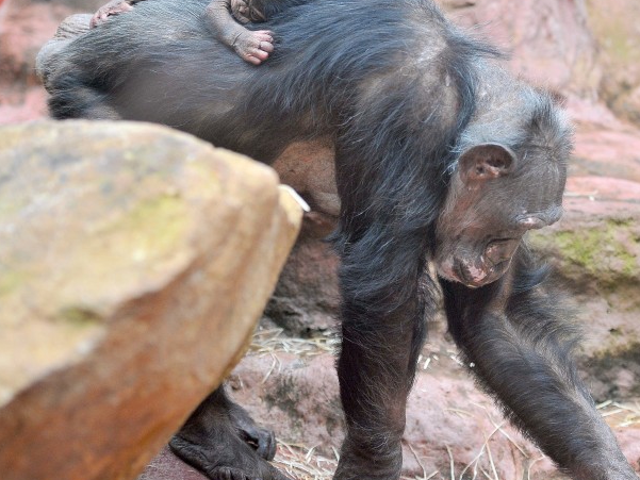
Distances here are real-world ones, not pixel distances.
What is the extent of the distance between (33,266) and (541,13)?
596 centimetres

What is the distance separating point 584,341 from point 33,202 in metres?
4.06

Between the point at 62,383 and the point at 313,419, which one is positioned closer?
the point at 62,383

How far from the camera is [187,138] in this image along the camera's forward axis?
7.78 feet

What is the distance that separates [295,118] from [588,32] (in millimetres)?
4449

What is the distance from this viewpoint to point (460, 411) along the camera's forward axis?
5.42 m

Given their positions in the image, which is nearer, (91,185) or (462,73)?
(91,185)

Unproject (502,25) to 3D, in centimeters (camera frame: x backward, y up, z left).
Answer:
(-721, 155, -131)

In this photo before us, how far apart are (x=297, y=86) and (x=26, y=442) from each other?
232 centimetres

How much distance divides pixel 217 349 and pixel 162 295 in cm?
29

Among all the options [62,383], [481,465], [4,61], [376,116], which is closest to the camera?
[62,383]

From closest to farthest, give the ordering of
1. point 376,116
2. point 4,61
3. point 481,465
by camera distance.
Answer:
point 376,116, point 481,465, point 4,61

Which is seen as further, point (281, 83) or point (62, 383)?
point (281, 83)

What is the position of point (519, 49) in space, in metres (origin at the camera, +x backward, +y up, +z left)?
(-7.18, 1.37, -1.43)

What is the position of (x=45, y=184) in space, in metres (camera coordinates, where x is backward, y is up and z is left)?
(-2.34, 0.13, 0.63)

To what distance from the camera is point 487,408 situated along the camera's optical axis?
18.1ft

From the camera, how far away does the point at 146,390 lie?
227 cm

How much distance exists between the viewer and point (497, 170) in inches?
158

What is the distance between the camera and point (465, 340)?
182 inches

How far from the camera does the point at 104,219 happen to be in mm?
2232

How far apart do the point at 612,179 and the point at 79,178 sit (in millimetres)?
4718

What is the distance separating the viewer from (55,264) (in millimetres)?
2177

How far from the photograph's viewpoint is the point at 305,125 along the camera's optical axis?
4.26 metres
